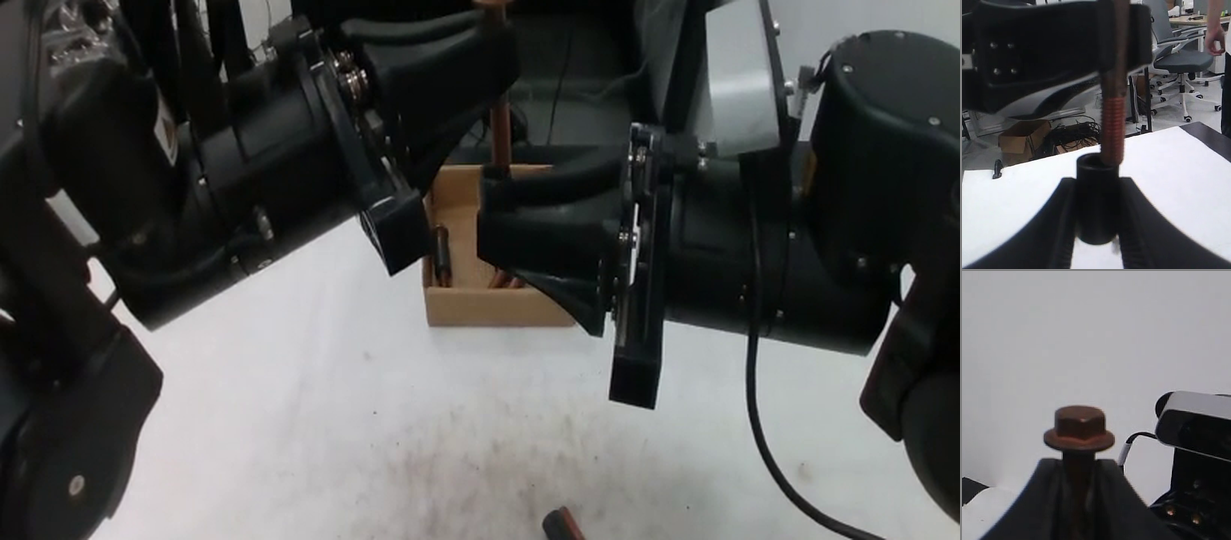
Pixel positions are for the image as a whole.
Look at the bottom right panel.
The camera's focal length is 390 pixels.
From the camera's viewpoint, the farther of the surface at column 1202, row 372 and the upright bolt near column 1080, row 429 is the surface at column 1202, row 372.
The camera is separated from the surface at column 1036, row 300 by 66.9 centimeters.
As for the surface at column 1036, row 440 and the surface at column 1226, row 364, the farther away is the surface at column 1036, row 440.
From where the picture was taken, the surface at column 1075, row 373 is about 67.4 centimeters away.
